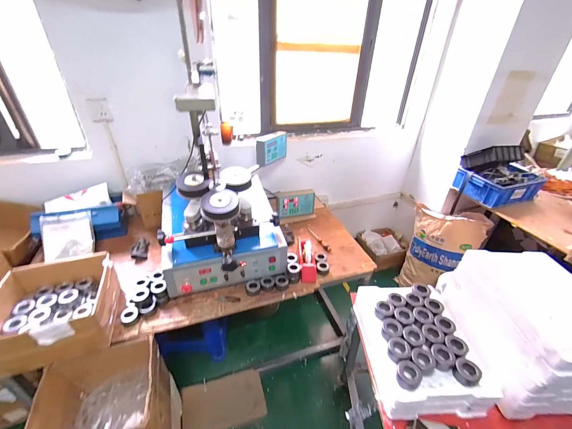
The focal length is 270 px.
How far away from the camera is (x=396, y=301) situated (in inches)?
35.82

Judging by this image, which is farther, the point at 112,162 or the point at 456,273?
the point at 112,162

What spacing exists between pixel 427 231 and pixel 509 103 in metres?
0.83

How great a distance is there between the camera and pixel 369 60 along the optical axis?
164.0cm

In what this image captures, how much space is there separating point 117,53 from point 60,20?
0.20 meters

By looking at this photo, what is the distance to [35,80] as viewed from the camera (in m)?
1.41

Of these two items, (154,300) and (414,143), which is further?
(414,143)

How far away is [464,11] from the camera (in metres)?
1.45

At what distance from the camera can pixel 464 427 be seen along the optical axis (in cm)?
73.4

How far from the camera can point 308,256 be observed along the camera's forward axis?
1.21m

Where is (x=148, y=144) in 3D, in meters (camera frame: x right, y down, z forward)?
(-0.720, -0.364, 1.399)

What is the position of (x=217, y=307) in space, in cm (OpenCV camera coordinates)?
(-27.5, 37.3, 107.7)

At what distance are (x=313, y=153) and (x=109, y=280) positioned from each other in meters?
1.29

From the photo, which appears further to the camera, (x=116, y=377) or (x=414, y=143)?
(x=414, y=143)

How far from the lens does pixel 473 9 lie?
1412mm

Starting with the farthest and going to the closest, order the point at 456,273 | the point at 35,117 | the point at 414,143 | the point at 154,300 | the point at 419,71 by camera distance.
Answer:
1. the point at 414,143
2. the point at 419,71
3. the point at 35,117
4. the point at 154,300
5. the point at 456,273

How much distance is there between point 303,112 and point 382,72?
575mm

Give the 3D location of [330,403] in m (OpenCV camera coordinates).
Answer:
(0.220, 0.934, 1.327)

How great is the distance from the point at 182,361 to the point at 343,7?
214.2 centimetres

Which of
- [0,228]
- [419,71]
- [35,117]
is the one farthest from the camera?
[419,71]

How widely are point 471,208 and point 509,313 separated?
4.355 ft

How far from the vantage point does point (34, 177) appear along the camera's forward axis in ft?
4.36

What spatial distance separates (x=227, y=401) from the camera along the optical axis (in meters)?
1.32
